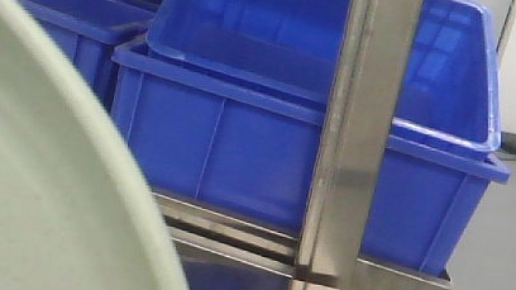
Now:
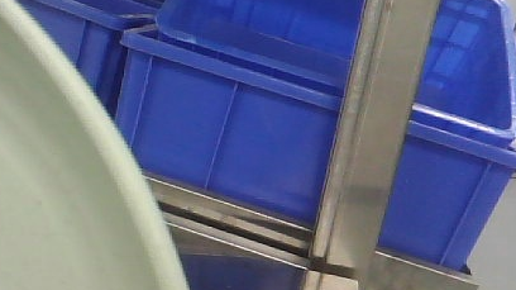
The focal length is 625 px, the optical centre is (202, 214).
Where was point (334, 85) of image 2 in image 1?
[318, 101]
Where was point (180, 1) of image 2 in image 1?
[170, 15]
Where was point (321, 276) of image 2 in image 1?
[305, 286]
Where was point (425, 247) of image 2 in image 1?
[405, 254]
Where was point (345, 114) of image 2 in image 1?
[328, 131]
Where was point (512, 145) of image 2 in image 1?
[489, 157]
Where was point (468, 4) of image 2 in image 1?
[451, 11]
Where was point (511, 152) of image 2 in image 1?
[487, 165]
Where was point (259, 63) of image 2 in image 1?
[246, 80]
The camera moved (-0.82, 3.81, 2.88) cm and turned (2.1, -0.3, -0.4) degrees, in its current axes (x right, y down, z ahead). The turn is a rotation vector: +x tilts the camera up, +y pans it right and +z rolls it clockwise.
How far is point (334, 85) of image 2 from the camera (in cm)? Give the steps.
Same point in image 1: (318, 101)
Lens distortion: small
Without the rotation = (318, 101) rotated by (-2.1, 0.3, 0.4) degrees = (321, 125)
Parallax in y = 125 - 85 = 40 px
Pixels from centre = 125 - 214 = -89 px
Depth = (focal length · move down - pixels from centre · move ahead) / parallax = (625 · 3.81 - (-89) · 2.88) / 40 = (2381.25 - (-256.32)) / 40 = 2637.57 / 40 = 65.9 cm
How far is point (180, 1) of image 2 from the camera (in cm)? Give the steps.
Same point in image 1: (170, 15)
Lens distortion: small
Without the rotation = (170, 15) rotated by (-2.1, 0.3, 0.4) degrees = (175, 40)
Parallax in y = 40 - 1 = 39 px
Pixels from centre = 40 - 214 = -174 px
Depth = (focal length · move down - pixels from centre · move ahead) / parallax = (625 · 3.81 - (-174) · 2.88) / 39 = (2381.25 - (-501.12)) / 39 = 2882.37 / 39 = 73.9 cm
